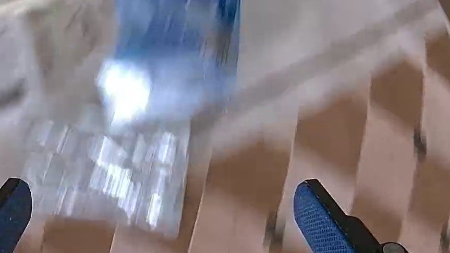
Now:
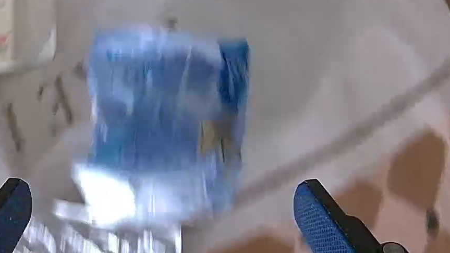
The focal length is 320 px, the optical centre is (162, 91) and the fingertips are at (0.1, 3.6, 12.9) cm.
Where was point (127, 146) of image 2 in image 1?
[143, 56]
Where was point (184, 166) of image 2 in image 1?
[189, 67]
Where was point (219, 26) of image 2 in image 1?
out of view
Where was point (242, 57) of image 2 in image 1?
out of view
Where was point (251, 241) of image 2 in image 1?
[250, 146]
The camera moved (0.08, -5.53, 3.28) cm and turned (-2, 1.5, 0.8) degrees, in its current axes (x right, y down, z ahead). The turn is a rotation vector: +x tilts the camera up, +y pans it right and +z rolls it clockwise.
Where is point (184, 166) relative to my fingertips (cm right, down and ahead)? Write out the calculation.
Match in image 1: (189, 67)
Lens distortion: small
Without the rotation = (189, 67) rotated by (2, -1.5, -0.8) degrees = (180, 55)
Disparity in y = 55 − 166 = -111 px
Pixels from centre = 55 − 91 = -36 px
Depth = (focal length × move down − pixels from centre × move ahead) / disparity = (320 × (-5.53) − (-36) × 3.28) / (-111) = (-1769.6 − (-118.08)) / (-111) = -1651.52 / (-111) = 14.9 cm
Right of the camera = (x − centre x) × depth / focal length = (184 − 162) × 14.9 / 320 = 1.0 cm
Down from the camera = (y − centre y) × depth / focal length = (166 − 91) × 14.9 / 320 = 3.5 cm
Offset = (right, down, depth) − fingertips = (1.0, 3.5, 14.9) − (0.1, 3.6, 12.9) = (0.9, -0.1, 2.0) cm
Between the fingers? no
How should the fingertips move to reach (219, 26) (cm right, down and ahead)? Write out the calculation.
Match in image 1: out of view, so can't triangulate
Depth by eye ≈ 16.6 cm
Right of the camera ≈ 3.1 cm
Down from the camera ≈ -3.5 cm
Offset = (right, down, depth) − fingertips = (3.1, -3.5, 16.6) − (0.1, 3.6, 12.9) = (3.0, -7.1, 3.7) cm
Between the fingers? no
